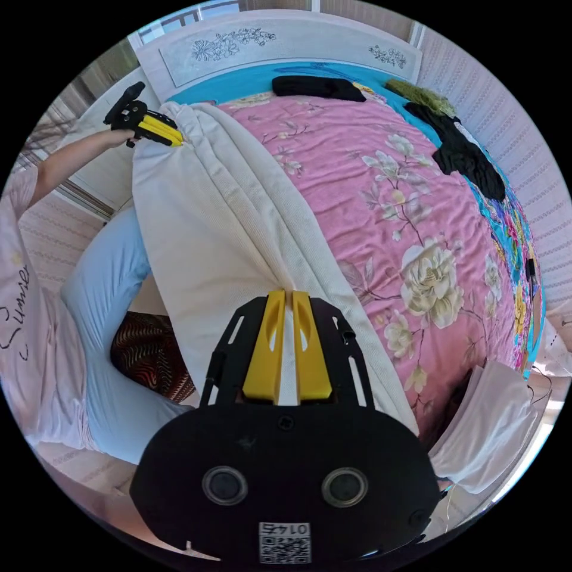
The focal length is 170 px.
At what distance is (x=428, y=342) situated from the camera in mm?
217

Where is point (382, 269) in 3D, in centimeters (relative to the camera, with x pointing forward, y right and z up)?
(23.7, 15.0, 3.7)

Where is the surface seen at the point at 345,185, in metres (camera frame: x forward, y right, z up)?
(0.253, 0.106, 0.191)

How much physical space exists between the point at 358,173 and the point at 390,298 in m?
0.24

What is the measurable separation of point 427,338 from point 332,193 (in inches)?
11.73

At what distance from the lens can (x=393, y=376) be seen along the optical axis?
20.6 cm

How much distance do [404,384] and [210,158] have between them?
1.790 feet

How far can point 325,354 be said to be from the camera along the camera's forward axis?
0.07 m

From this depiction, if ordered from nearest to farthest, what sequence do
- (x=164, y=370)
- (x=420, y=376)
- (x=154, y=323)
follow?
(x=420, y=376), (x=164, y=370), (x=154, y=323)

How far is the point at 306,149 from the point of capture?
25.8 centimetres

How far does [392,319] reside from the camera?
224 millimetres

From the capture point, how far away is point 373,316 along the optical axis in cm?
22.4

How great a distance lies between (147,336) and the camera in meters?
0.38

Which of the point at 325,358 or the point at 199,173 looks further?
the point at 199,173

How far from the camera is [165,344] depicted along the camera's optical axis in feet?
1.40

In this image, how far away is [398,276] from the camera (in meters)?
0.24

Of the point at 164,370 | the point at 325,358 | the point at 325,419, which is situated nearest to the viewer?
the point at 325,419

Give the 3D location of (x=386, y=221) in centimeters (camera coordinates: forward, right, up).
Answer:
(24.9, 17.7, 12.5)

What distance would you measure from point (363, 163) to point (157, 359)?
0.68 meters

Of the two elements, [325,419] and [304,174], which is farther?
[304,174]

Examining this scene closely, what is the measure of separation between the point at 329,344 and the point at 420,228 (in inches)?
12.73

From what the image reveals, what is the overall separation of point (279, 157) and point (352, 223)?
186mm

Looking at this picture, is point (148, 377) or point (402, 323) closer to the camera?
point (402, 323)
